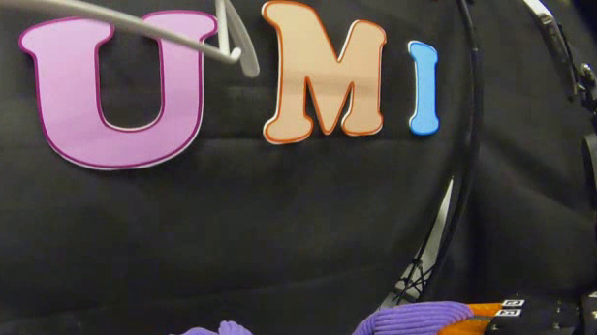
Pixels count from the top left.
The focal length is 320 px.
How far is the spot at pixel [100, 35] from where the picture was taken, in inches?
roughly 14.1 in

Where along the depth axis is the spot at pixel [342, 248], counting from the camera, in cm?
roughly 70.4 cm

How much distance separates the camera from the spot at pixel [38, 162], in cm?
roughly 33.6 cm

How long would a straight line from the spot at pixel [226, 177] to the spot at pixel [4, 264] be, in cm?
roughly 42.4 cm

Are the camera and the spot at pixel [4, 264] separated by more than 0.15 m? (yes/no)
yes

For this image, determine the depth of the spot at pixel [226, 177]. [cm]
roughly 51.7 cm

